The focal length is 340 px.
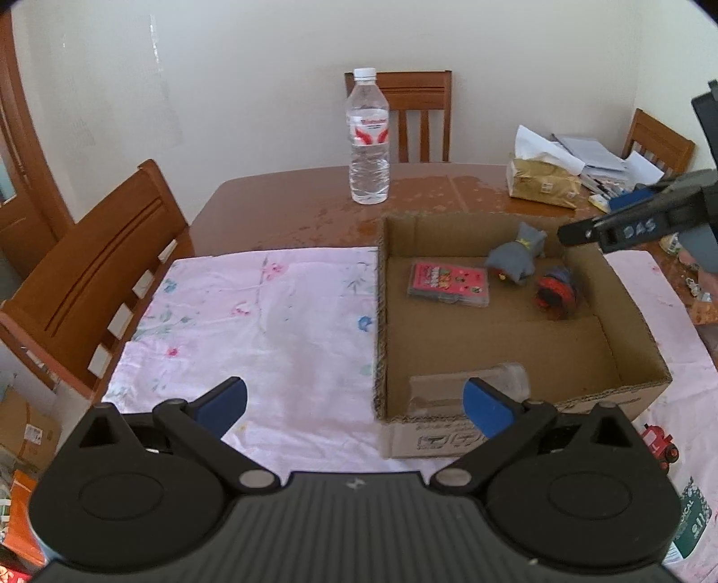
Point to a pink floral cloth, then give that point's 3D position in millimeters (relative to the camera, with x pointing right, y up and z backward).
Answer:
(251, 323), at (-114, -24, -355)

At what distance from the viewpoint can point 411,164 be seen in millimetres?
631

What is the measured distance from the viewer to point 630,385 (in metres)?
0.230

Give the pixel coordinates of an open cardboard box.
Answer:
[380, 314]

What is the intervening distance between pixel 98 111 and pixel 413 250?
158.7 cm

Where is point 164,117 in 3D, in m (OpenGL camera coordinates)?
(-0.801, 0.770, -1.071)

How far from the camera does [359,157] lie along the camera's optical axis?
1.542 feet

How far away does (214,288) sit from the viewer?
403 mm

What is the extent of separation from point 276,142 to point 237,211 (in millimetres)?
799

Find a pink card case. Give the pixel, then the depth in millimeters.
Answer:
(449, 285), 343 millimeters

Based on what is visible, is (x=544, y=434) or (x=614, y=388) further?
(x=614, y=388)

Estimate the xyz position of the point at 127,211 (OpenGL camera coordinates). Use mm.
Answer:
(-378, 149, -445)

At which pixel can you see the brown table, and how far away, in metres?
[292, 215], 0.522 metres

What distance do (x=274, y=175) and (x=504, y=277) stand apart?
1.693 feet

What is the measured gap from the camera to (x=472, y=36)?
876mm

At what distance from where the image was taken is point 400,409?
261 mm

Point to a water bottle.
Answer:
(369, 139)

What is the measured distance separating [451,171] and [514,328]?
409 millimetres

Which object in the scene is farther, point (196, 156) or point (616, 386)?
point (196, 156)

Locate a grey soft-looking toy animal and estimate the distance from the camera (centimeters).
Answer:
(516, 258), 33.0 centimeters

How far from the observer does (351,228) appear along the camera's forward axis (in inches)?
18.95

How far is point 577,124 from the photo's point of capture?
1.059m

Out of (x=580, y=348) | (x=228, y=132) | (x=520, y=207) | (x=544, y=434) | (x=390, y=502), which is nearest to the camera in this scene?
(x=390, y=502)
